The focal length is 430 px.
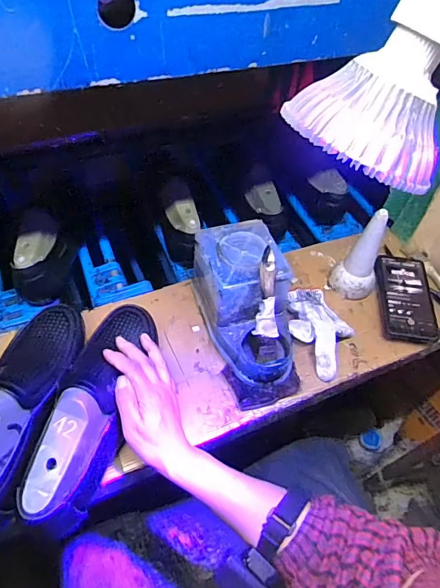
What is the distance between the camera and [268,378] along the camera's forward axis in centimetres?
52.9

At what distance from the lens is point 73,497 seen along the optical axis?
41.9cm

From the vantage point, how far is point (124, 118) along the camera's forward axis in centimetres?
86.0

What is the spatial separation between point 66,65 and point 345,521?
1.515 feet

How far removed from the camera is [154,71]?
1.174 ft

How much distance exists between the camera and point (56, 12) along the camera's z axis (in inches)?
11.80

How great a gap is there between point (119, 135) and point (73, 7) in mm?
594

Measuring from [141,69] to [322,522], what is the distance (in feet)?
1.44

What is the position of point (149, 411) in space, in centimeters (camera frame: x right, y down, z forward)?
(-7.5, 12.5, 45.3)

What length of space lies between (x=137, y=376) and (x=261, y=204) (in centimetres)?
38.2

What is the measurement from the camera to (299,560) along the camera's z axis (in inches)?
15.76

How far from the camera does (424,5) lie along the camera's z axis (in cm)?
19.9

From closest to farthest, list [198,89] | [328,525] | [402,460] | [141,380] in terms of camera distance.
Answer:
[328,525], [141,380], [198,89], [402,460]

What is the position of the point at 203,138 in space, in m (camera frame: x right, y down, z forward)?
(-0.034, -0.313, 0.859)

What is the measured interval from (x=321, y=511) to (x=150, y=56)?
441 mm

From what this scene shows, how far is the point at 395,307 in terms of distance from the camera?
2.086ft

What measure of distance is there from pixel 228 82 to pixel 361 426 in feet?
2.85

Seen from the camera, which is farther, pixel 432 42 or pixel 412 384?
pixel 412 384

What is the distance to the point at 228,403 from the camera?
1.767 feet

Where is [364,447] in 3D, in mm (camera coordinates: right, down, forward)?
(354, 376, 1042)

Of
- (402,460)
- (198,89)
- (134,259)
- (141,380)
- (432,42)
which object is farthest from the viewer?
(402,460)

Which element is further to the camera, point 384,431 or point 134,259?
point 384,431

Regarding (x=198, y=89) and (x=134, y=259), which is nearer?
(x=198, y=89)
